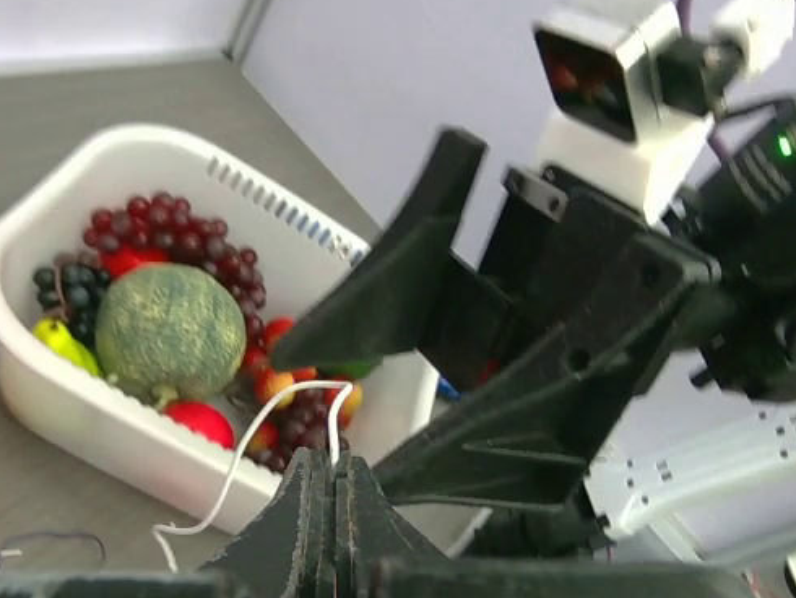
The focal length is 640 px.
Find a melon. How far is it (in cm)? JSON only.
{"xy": [169, 327], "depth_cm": 47.7}
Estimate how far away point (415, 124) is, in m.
0.85
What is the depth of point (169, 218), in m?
0.55
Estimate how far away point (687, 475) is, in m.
0.53
